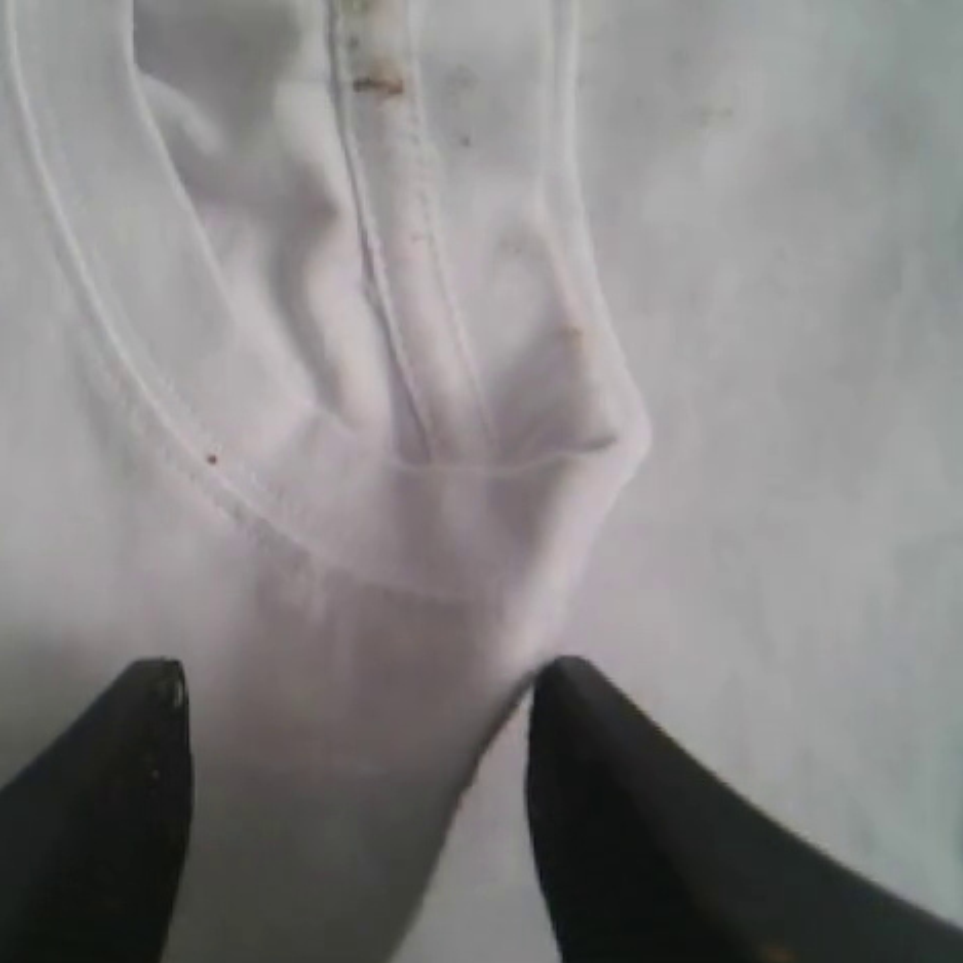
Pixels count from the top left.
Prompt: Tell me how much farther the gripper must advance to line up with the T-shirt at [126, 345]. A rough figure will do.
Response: approx. 0.03 metres

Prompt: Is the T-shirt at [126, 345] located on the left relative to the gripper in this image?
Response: yes

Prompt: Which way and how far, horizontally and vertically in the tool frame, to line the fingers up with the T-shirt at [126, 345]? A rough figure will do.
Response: 0.03 metres left, 0.04 metres up

